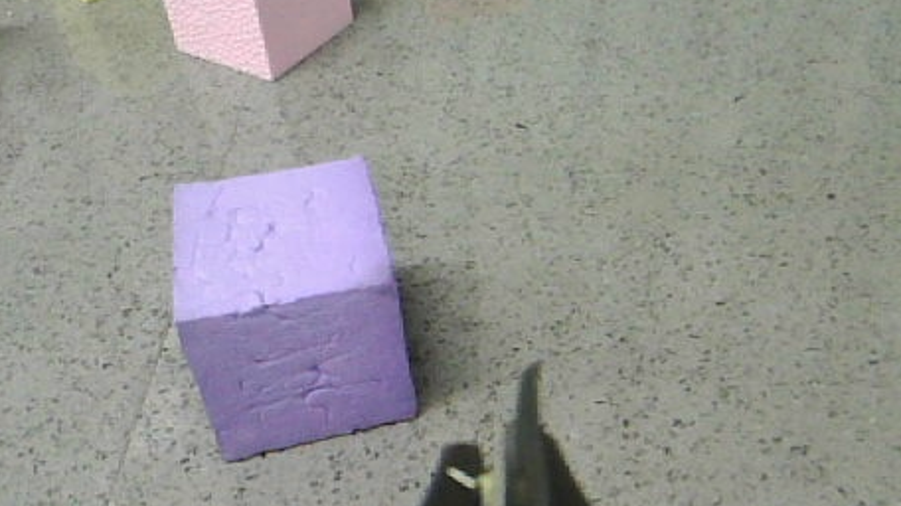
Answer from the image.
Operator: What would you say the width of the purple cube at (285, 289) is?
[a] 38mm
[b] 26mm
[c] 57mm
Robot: [c] 57mm
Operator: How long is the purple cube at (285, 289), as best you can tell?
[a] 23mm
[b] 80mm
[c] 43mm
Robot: [b] 80mm
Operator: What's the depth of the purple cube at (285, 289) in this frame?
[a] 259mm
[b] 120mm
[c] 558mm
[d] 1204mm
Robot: [a] 259mm
